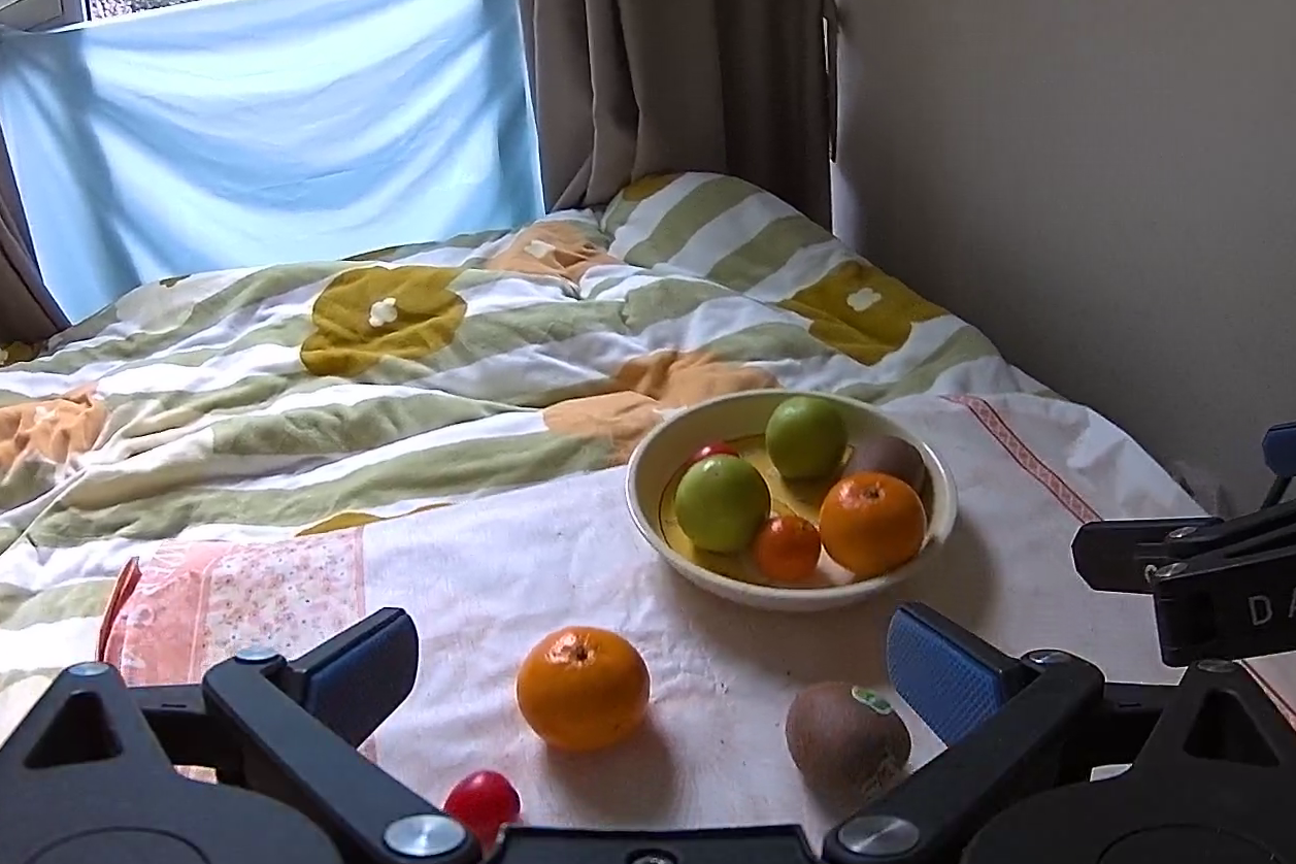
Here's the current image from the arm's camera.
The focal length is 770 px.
Query: After a horizontal flip of the image, would the large orange seen at <580, 686> sit on the left side of the kiwi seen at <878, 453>?
Result: no
Query: Drawing a vertical divider line midway between the large orange seen at <580, 686> and the kiwi, which side of it is the kiwi on, right or left?
Result: right
